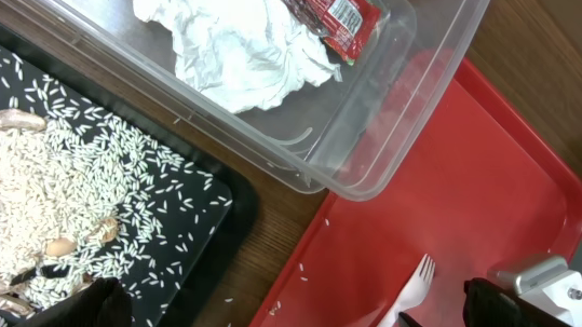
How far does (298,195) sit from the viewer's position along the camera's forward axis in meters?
0.287

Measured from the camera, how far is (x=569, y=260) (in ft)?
1.278

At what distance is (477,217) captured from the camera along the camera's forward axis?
0.352m

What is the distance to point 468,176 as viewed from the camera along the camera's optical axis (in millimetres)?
345

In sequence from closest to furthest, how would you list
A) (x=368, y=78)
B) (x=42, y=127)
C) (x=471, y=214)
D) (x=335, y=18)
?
(x=42, y=127), (x=335, y=18), (x=368, y=78), (x=471, y=214)

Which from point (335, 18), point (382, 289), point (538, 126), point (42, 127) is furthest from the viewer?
point (538, 126)

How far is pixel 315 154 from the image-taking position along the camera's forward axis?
11.21 inches

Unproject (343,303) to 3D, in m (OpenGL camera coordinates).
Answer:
(0.047, -0.123, -0.304)

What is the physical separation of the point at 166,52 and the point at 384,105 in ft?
0.559

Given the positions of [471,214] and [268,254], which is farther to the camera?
[471,214]

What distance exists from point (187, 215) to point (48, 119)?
0.107 meters

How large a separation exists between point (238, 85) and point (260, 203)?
0.300 ft

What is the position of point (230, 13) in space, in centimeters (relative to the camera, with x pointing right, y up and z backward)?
(-4.0, 10.0, -23.6)

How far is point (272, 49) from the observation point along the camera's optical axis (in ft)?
0.814

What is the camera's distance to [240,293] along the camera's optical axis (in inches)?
10.82

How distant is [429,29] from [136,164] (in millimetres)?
221

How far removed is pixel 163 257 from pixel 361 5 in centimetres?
24.3

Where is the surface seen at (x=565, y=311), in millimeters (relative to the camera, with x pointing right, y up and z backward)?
(158, -85, -194)

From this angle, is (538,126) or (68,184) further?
(538,126)

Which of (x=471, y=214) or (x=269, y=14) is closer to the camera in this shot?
(x=269, y=14)

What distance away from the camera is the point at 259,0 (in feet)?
0.786

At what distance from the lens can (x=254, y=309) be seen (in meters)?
0.279

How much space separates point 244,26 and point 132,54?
75mm
